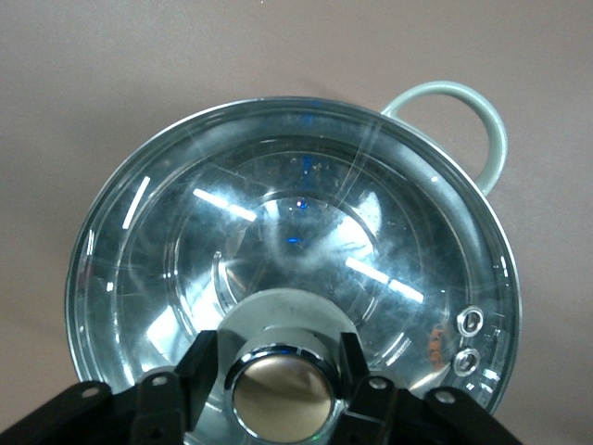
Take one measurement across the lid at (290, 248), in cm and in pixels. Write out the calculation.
True size ≈ 21.7 cm
Edges: (78, 238), (512, 260)
Size in pixels = √((512 - 78)² + (260 - 238)²) = 435 px
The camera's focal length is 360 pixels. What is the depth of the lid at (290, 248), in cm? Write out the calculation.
Depth = focal length × true size / size in pixels = 360 × 21.7 / 435 = 18.0 cm
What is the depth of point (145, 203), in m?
0.186
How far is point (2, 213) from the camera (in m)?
0.324
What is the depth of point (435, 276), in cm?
18.6
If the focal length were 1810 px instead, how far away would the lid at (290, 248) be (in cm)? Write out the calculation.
Depth = focal length × true size / size in pixels = 1810 × 21.7 / 435 = 90.3 cm
